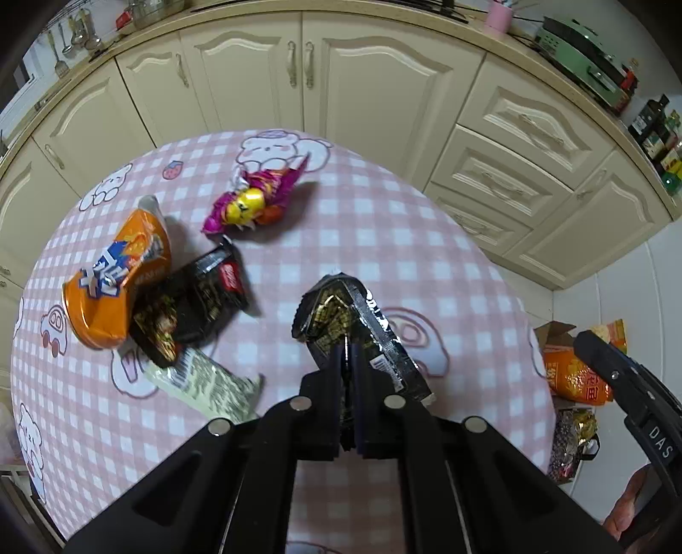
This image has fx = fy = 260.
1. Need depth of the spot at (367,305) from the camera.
That's 13.8 cm.
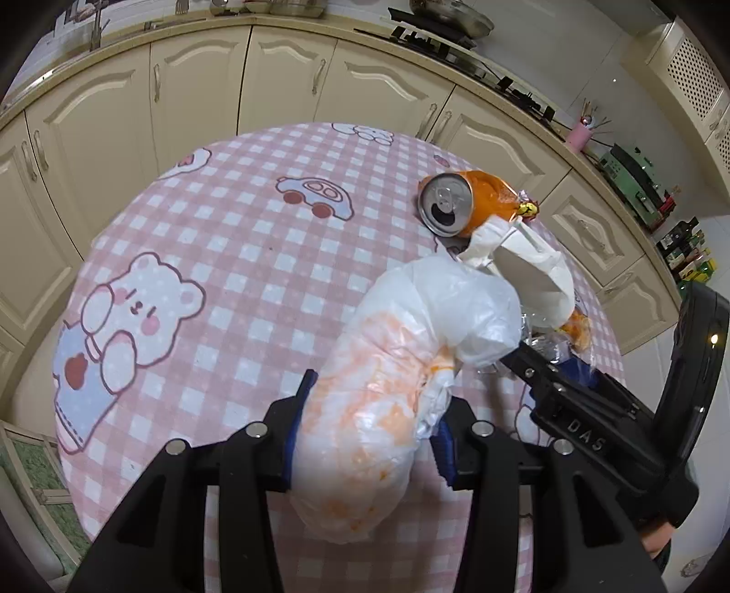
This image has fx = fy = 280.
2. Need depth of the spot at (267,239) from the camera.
That's 17.4 cm.
